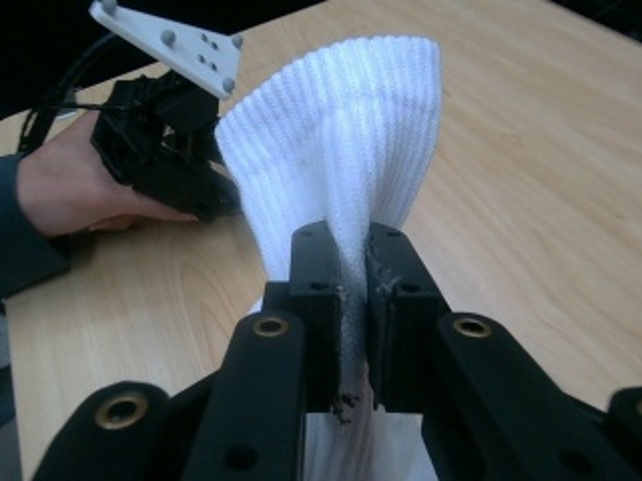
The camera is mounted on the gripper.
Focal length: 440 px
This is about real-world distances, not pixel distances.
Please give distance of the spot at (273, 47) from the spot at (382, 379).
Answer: 18.5 inches.
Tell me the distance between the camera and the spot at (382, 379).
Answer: 3.2 inches.
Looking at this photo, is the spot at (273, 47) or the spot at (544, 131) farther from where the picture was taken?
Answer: The spot at (273, 47).
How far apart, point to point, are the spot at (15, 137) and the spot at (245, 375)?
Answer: 18.8 inches.
